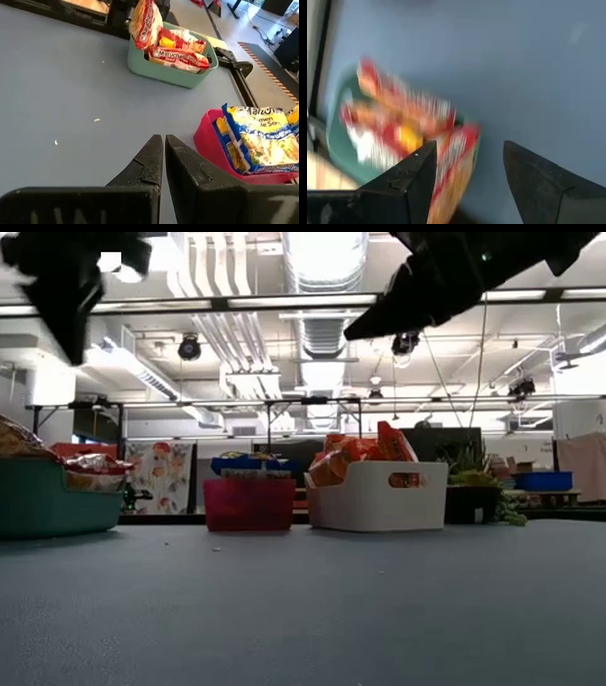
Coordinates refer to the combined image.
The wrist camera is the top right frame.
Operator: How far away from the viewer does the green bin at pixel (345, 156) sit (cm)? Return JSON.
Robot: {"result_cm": 28}
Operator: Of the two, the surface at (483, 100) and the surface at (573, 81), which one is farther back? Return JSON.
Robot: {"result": "surface at (483, 100)"}
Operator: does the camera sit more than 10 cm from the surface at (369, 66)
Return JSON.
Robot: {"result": true}
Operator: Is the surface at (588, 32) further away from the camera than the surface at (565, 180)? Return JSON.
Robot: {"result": true}
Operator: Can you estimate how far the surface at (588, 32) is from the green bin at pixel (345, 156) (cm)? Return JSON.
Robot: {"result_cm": 34}
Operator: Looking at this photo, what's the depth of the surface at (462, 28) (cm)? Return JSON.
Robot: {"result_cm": 27}
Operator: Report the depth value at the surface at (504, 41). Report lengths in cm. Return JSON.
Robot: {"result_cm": 25}
